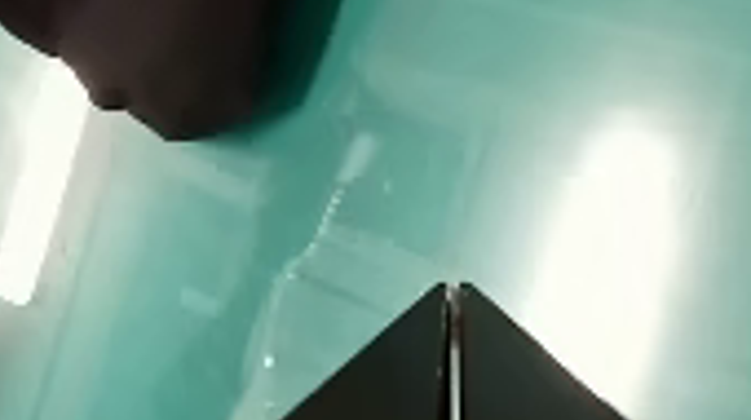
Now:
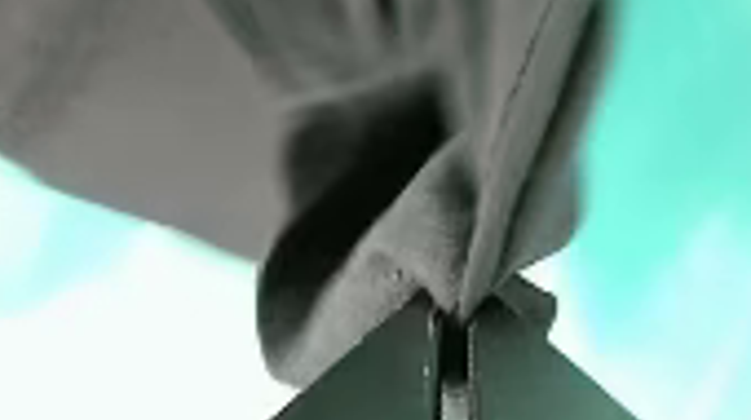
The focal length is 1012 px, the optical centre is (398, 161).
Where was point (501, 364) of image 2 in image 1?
on the gripper
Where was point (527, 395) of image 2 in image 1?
on the gripper
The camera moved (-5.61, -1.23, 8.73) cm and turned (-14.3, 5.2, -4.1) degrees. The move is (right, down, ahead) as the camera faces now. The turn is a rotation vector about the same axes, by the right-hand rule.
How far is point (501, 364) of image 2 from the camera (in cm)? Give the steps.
Same point in image 1: it moves with the camera, so can't triangulate
Depth by eye ~ 13.5 cm
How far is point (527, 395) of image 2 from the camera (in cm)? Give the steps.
Same point in image 1: it moves with the camera, so can't triangulate
Depth by eye ~ 12.5 cm
